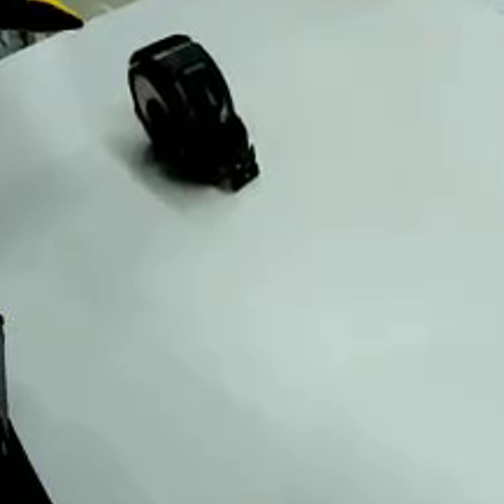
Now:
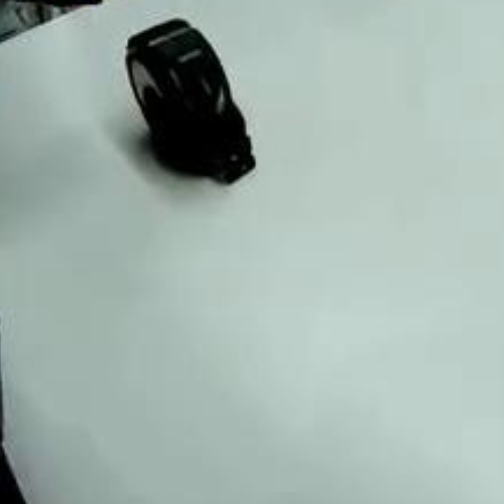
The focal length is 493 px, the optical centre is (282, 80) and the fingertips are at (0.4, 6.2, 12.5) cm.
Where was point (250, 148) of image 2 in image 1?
[253, 157]
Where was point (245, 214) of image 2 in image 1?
[246, 222]
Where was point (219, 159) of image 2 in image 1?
[224, 167]
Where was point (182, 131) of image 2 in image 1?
[186, 141]
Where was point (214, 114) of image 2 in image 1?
[218, 125]
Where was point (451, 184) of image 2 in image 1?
[448, 184]
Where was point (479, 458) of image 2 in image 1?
[475, 461]
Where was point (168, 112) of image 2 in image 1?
[172, 123]
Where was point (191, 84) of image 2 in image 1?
[196, 96]
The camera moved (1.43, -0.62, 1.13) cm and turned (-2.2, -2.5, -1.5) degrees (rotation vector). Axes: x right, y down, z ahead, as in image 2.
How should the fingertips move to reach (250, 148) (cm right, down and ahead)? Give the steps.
Same point in image 1: (253, 157)
Lens distortion: small
With the camera's turn undone = (253, 157) rotated by (2.2, 2.5, 1.5) degrees = (273, 137)
Disparity in x = 273 - 250 = 23 px
Pixels from centre = 273 - 282 = -9 px
Depth = (focal length * move right - pixels from centre * move ahead) / disparity = (493 * 1.43 - (-9) * 1.13) / 23 = (704.99 - (-10.17)) / 23 = 715.16 / 23 = 31.1 cm
Right of the camera = (x - centre x) * depth / focal length = (250 - 282) * 31.1 / 493 = -2.0 cm
Down from the camera = (y - centre y) * depth / focal length = (148 - 80) * 31.1 / 493 = 4.3 cm
From the fingertips = (right, down, depth) - fingertips = (-2.0, 4.3, 31.1) - (0.4, 6.2, 12.5) = (-2.4, -1.9, 18.6) cm
Between the fingers? no
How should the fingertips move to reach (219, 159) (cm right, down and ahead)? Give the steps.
Same point in image 1: (224, 167)
Lens distortion: small
With the camera's turn undone = (224, 167) rotated by (2.2, 2.5, 1.5) degrees = (244, 146)
Disparity in x = 244 - 219 = 25 px
Pixels from centre = 244 - 282 = -38 px
Depth = (focal length * move right - pixels from centre * move ahead) / disparity = (493 * 1.43 - (-38) * 1.13) / 25 = (704.99 - (-42.94)) / 25 = 747.93 / 25 = 29.9 cm
Right of the camera = (x - centre x) * depth / focal length = (219 - 282) * 29.9 / 493 = -3.8 cm
Down from the camera = (y - centre y) * depth / focal length = (159 - 80) * 29.9 / 493 = 4.8 cm
From the fingertips = (right, down, depth) - fingertips = (-3.8, 4.8, 29.9) - (0.4, 6.2, 12.5) = (-4.2, -1.4, 17.4) cm
Between the fingers? no
